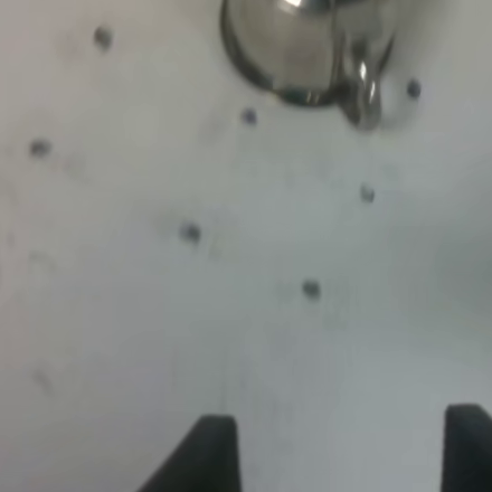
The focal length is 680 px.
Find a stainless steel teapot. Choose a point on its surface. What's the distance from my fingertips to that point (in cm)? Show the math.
Where the fingertips would meet: at (325, 439), depth ~ 12.0 cm
Stainless steel teapot: at (299, 50), depth ~ 36.3 cm
Forward = object depth - fingertip depth = 36.3 - 12.0 = 24.3 cm
Right of the fingertips ~ -0.9 cm
Down from the fingertips ~ -14.6 cm
Straight-line distance = sqrt(forward**2 + right**2 + down**2) = sqrt(24.3**2 + (-0.9)**2 + (-14.6)**2) = 28.4 cm
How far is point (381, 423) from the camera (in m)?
0.357
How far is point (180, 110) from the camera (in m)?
0.365
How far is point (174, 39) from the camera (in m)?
0.369
